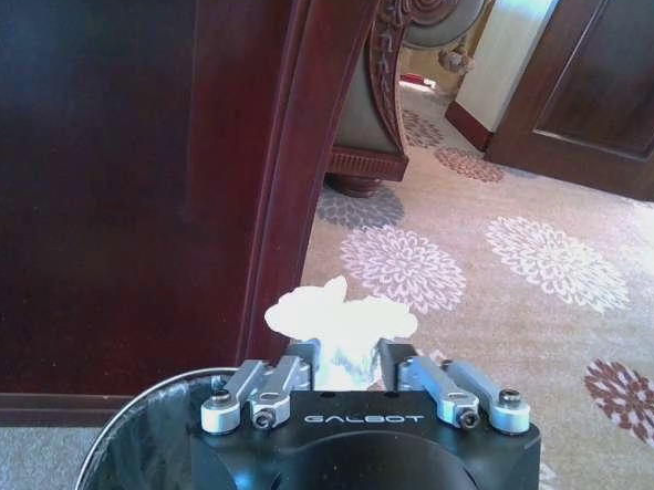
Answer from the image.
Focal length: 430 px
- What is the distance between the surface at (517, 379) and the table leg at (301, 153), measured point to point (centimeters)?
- 67.9 cm
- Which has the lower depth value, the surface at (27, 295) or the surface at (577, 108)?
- The surface at (27, 295)
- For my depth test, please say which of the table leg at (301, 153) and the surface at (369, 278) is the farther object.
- The surface at (369, 278)
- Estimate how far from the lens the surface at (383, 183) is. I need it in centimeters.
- 143.9 cm
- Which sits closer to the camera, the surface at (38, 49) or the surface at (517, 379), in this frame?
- The surface at (38, 49)
